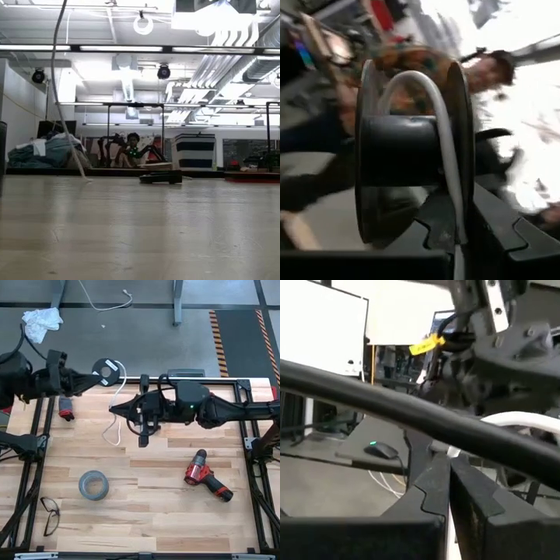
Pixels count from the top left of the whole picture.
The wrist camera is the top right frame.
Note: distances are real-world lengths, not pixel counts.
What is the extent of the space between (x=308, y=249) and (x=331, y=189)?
279mm

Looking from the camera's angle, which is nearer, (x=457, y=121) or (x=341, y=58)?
(x=457, y=121)

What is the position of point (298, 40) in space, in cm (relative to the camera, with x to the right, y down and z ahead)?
(-100.4, -82.0, 239.8)

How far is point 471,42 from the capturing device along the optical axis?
514.0cm

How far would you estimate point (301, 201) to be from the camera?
2.365 ft

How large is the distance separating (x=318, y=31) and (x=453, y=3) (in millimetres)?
3525

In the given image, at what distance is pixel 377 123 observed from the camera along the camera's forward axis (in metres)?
0.114

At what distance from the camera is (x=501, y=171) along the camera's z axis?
28.0cm

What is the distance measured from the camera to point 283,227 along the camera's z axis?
773mm

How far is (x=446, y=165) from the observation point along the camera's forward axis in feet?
0.320

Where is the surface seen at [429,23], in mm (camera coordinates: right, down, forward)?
(179, -2090, 5182)

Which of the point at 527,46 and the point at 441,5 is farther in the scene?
the point at 441,5

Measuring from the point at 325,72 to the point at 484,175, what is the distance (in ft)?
7.048

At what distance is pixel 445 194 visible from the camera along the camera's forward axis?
9.1cm

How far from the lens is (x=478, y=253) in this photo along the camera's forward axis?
0.076 metres

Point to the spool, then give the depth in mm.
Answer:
(407,150), 112 mm

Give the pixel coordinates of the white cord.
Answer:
[439,114]

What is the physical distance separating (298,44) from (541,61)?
2.363 metres
